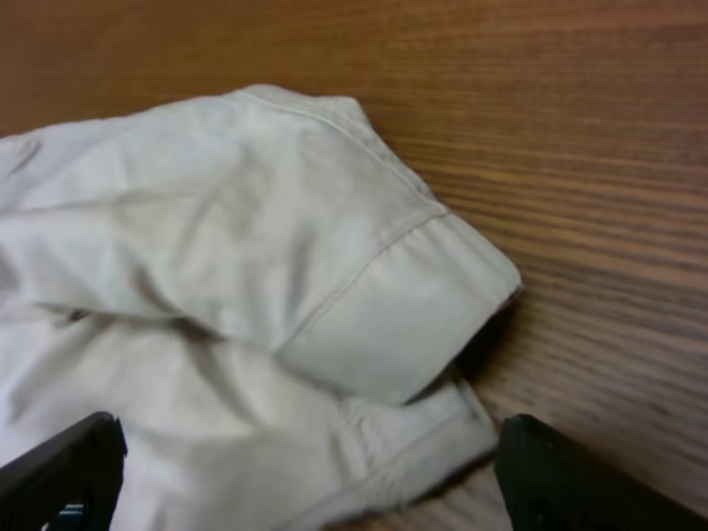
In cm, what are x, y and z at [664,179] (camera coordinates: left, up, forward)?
(-8.4, 2.3, 13.7)

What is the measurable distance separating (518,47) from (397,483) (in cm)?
15.3

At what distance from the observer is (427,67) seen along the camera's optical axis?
0.633ft

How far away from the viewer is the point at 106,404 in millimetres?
145

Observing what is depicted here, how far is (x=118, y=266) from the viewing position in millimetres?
136

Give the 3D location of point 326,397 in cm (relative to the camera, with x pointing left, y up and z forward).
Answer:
(0.8, -3.8, 13.9)

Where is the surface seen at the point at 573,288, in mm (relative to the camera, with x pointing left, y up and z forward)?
(-58, -6, 134)

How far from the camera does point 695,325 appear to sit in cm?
11.9

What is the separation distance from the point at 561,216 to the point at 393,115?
77 mm

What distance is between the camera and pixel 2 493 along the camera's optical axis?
57 mm

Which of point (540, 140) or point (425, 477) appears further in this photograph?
point (540, 140)

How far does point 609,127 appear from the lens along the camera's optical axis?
0.15 meters

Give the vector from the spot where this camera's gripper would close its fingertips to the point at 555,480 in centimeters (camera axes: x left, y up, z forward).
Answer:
(-4.0, 0.1, -1.7)

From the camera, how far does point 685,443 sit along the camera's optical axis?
0.11 meters

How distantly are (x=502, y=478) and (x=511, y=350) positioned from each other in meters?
0.04

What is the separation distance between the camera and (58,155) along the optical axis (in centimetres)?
25.9

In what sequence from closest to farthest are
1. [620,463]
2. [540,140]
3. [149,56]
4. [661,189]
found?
[620,463] < [661,189] < [540,140] < [149,56]

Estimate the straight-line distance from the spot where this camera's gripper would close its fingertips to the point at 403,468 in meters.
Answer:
0.04

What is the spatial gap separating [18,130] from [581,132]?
37.9cm

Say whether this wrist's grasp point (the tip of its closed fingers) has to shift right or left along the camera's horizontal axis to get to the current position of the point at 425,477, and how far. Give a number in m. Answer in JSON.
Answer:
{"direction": "right", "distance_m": 0.027}

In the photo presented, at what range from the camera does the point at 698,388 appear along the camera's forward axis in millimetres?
114

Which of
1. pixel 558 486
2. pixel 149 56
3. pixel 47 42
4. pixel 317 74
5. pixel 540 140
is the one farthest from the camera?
pixel 47 42

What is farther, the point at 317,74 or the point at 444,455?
the point at 317,74

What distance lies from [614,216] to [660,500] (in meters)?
0.09

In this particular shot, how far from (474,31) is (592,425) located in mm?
149

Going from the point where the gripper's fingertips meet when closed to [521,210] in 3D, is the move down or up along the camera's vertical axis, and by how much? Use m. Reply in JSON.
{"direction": "up", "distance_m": 0.051}

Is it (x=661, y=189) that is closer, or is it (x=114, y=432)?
(x=114, y=432)
